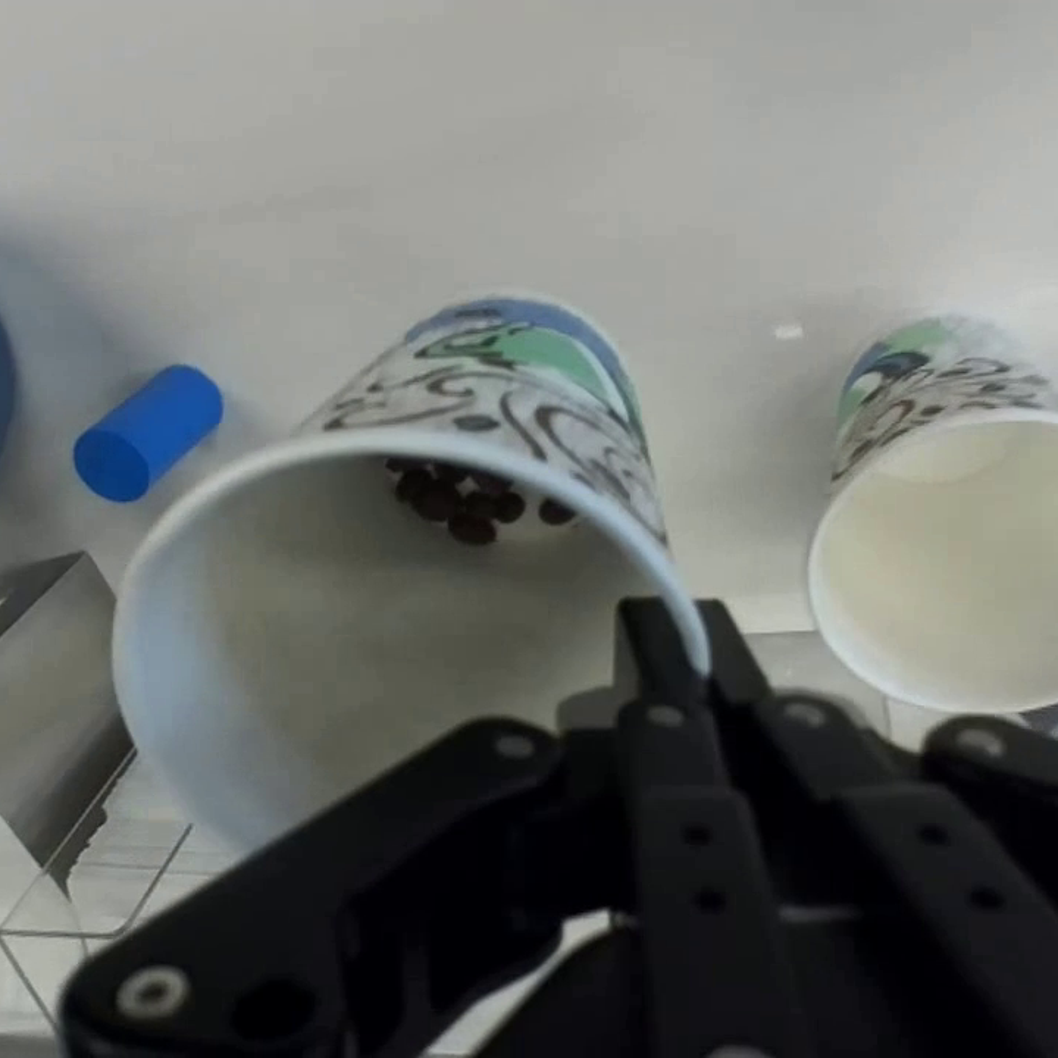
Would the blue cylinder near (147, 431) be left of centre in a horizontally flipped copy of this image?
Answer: No
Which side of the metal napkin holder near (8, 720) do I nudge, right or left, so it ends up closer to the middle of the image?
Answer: Left
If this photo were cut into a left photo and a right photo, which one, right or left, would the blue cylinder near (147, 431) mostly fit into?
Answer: Left
